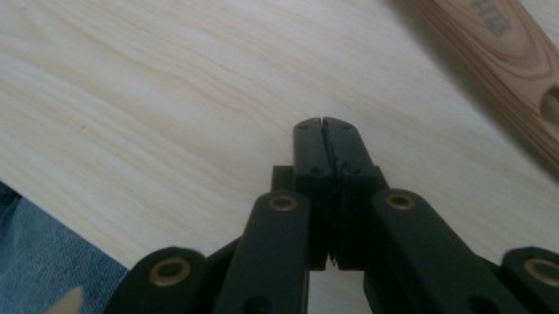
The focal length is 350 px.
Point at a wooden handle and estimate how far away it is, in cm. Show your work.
Location: (465, 0)
Opposite edges: (470, 65), (531, 16)
Span in the image = sqrt((531 - 470)^2 + (65 - 16)^2) = 78 px
Real span ≈ 2.4 cm
Depth = focal length * real span / span in the image = 350 * 2.4 / 78 = 10.8 cm
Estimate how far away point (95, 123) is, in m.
0.153
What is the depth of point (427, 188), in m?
0.119
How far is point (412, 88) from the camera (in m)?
0.119
